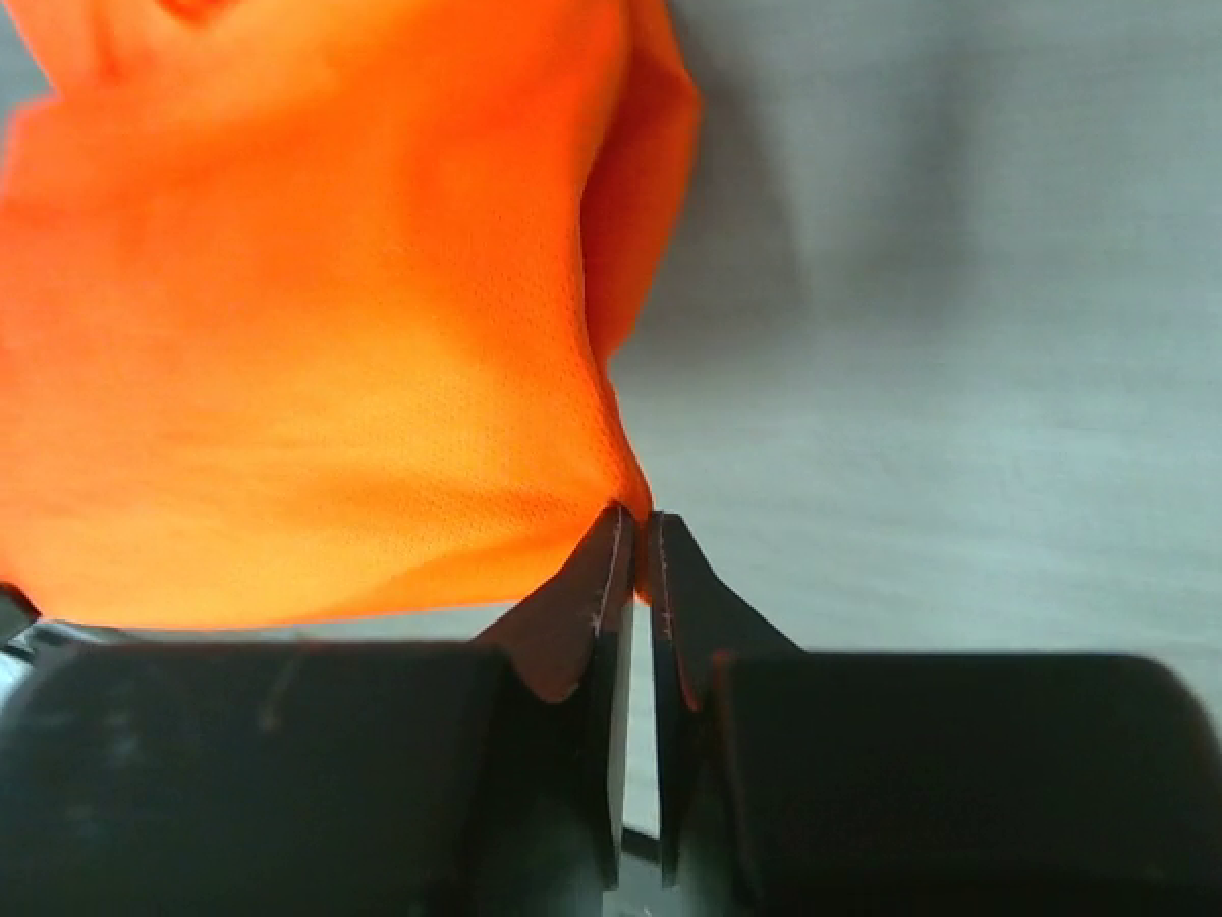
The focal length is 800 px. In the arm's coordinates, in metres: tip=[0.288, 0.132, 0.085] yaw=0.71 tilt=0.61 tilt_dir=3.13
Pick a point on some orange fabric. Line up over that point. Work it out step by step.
Orange fabric: pixel (341, 204)
Spot straight below the gripper: (773, 383)
Error right in the picture ≈ -0.086 m
Error up in the picture ≈ 0.047 m
Picture right, in the arm's axes = (cos(yaw), sin(yaw)) = (cos(0.71), sin(0.71)) = (0.758, 0.652)
Picture up, in the arm's axes = (-sin(yaw), cos(yaw)) = (-0.652, 0.758)
Move = error right × picture right + error up × picture up = -0.086 × (0.758, 0.652) + 0.047 × (-0.652, 0.758) = (-0.096, -0.020) m
New position = tip + move = (0.288, 0.132) + (-0.096, -0.020) = (0.192, 0.112) m
Length of the move = √((-0.096)² + (-0.020)²) = 0.098 m
Lined up already (within 0.02 m)? 0.098 ≥ 0.02, so no
